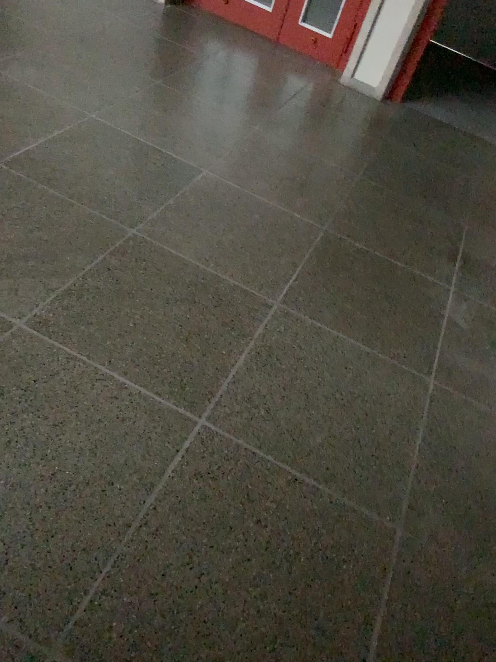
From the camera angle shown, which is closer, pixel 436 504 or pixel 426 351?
pixel 436 504

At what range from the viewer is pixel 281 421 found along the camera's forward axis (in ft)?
5.92

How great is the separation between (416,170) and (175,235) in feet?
6.33

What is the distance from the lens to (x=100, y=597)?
1.29m

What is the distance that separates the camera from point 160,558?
1.39 metres

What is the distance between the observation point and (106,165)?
2.59 meters

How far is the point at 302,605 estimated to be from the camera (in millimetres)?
1405

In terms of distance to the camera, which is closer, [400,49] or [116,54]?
[116,54]

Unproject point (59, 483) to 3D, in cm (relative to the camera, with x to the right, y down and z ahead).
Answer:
(-50, 42, 146)

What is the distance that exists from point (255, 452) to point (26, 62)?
8.79ft

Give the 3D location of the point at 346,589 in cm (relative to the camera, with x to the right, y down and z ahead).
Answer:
(26, 71, 147)

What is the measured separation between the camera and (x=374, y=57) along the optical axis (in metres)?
4.06

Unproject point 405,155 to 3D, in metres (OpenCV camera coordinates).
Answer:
(1.06, -1.13, 3.68)

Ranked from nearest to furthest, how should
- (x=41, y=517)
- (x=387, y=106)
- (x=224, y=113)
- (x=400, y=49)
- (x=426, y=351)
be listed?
(x=41, y=517)
(x=426, y=351)
(x=224, y=113)
(x=400, y=49)
(x=387, y=106)

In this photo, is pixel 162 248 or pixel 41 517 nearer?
pixel 41 517

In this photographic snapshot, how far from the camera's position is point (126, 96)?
10.4 feet

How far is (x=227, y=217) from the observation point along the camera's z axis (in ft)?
8.43

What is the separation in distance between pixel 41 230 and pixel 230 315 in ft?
2.67

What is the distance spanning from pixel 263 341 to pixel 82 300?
0.67 meters

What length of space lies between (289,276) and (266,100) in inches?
72.1

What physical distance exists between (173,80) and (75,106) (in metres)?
0.83

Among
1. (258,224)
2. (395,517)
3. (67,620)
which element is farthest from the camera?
(258,224)

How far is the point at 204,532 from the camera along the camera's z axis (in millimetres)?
1470
